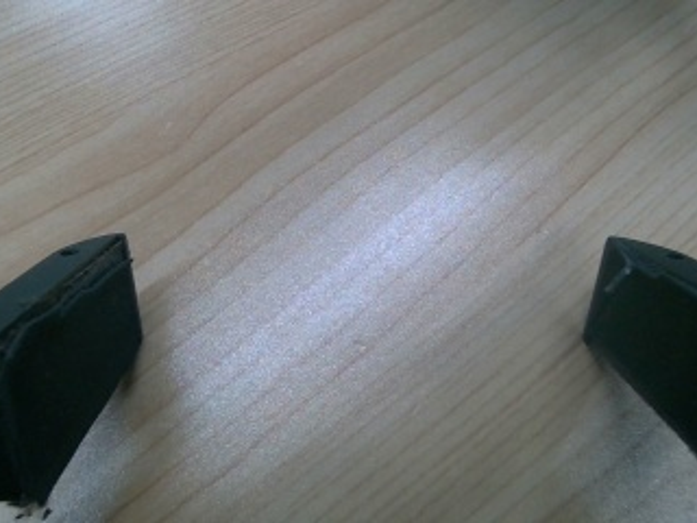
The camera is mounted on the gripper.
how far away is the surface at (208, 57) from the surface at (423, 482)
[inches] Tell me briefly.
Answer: The 3D distance between the surface at (423, 482) and the surface at (208, 57) comes to 4.5 inches.
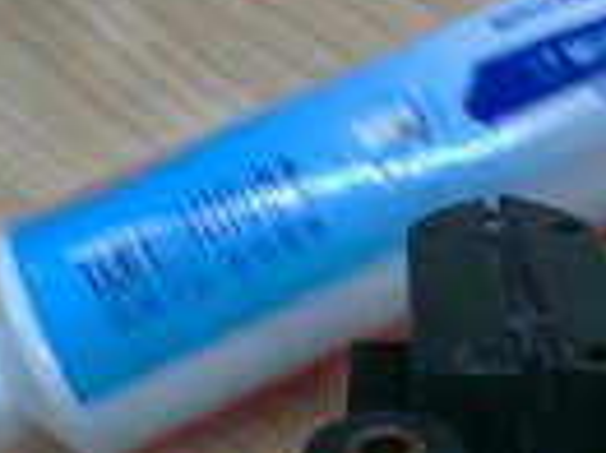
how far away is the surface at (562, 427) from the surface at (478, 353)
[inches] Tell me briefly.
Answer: The 3D distance between the surface at (478, 353) and the surface at (562, 427) comes to 0.3 inches.
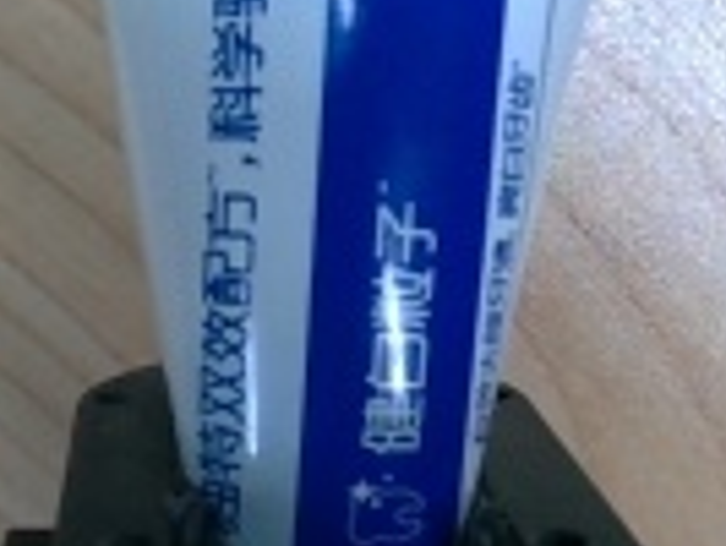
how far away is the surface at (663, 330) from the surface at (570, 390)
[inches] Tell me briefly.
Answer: The 3D distance between the surface at (570, 390) and the surface at (663, 330) comes to 0.5 inches.
